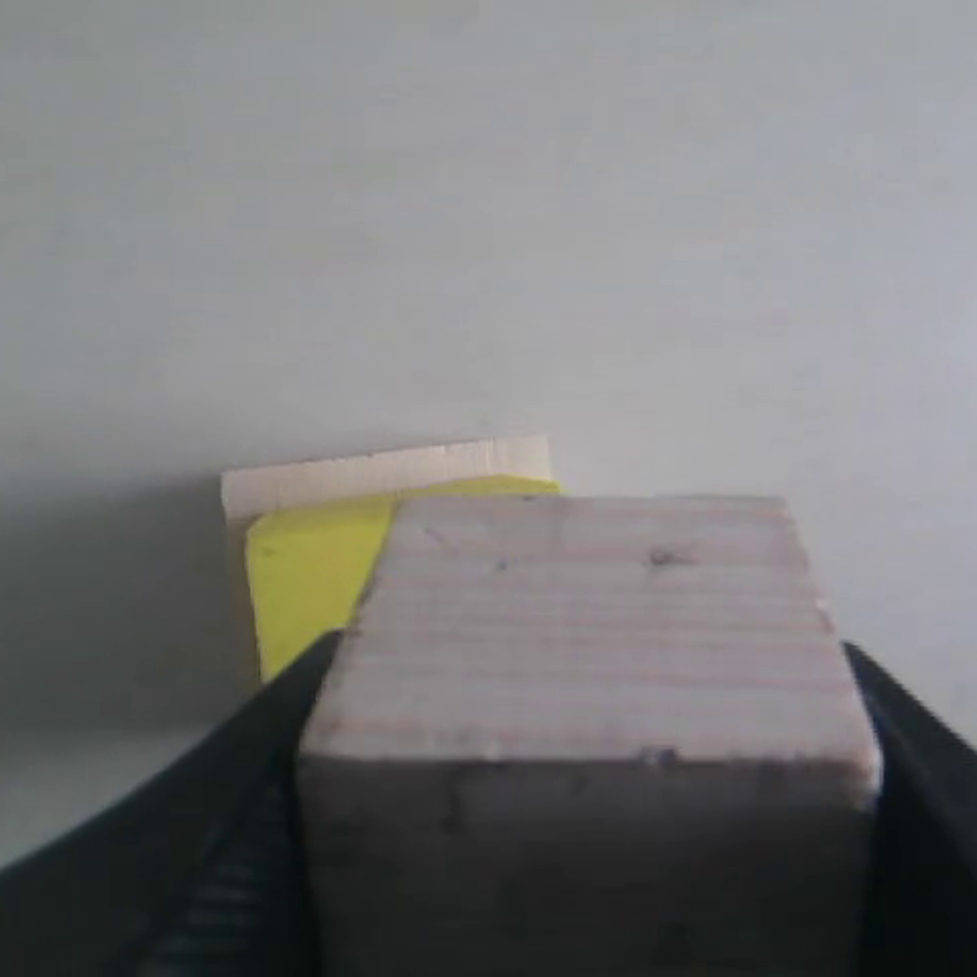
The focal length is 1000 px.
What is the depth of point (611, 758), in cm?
8.0
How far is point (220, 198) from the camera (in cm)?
31.1
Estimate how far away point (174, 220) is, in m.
0.307
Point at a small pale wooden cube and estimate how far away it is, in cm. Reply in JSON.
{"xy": [589, 754], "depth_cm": 8.0}
